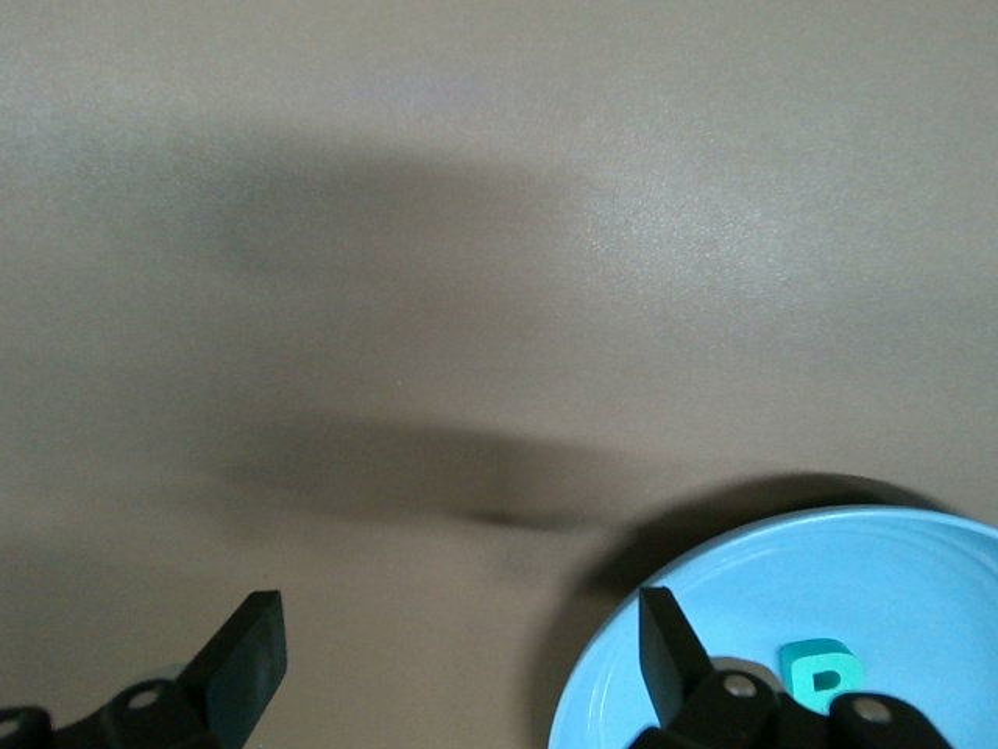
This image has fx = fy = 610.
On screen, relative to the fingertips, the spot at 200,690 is lower.
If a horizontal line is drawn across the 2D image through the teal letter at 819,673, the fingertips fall above it.
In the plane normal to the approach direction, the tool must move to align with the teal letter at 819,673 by 5.0 inches right and 2.1 inches down.
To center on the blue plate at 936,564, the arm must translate right.
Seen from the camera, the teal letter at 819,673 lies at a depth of 8.6 inches.
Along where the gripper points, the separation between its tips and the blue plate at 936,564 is 1.6 inches.
